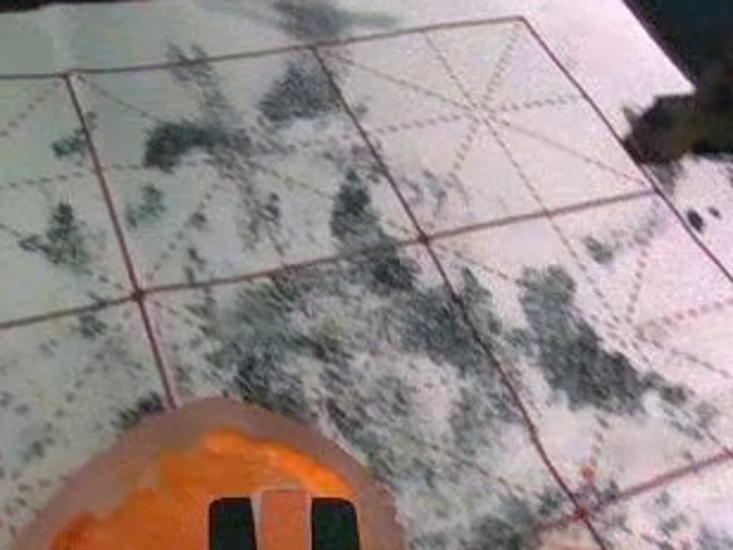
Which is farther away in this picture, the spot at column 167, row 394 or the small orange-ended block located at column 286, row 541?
The spot at column 167, row 394 is deeper.
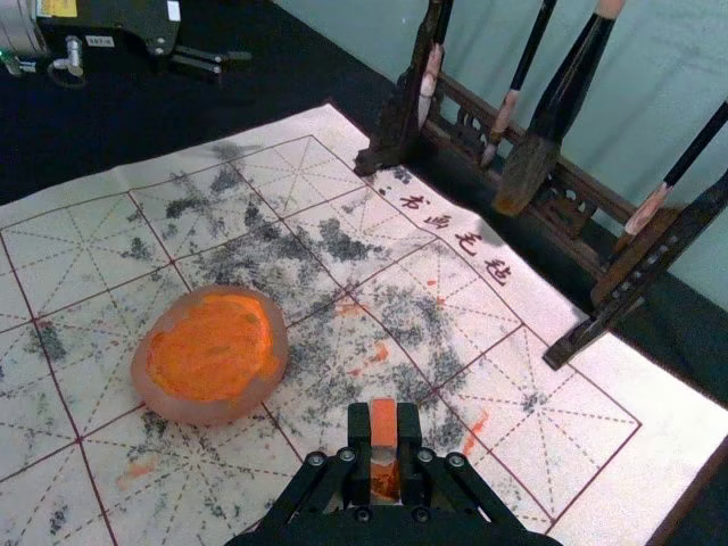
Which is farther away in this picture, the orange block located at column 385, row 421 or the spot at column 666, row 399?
The spot at column 666, row 399 is deeper.
